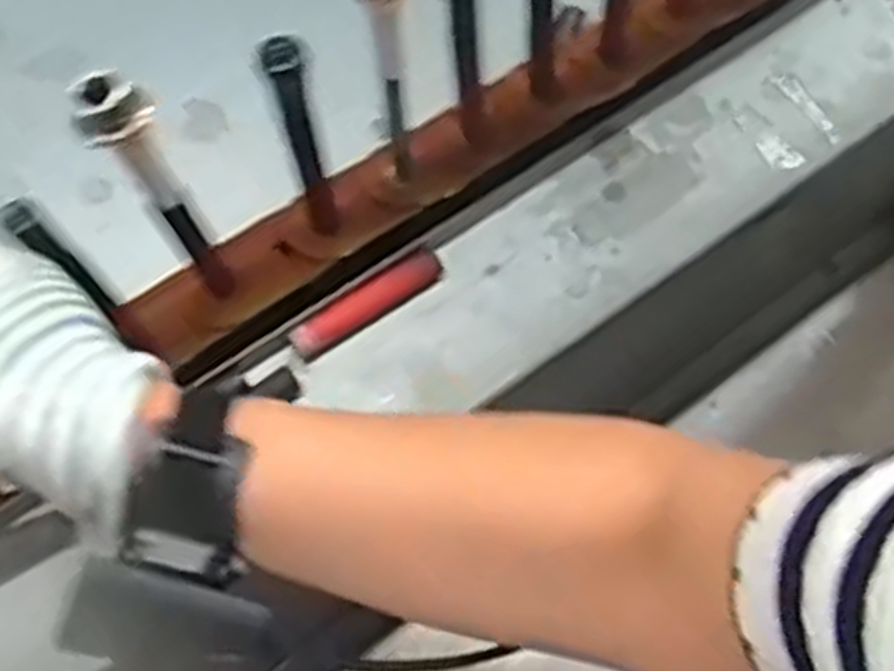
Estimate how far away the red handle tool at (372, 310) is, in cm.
59.5
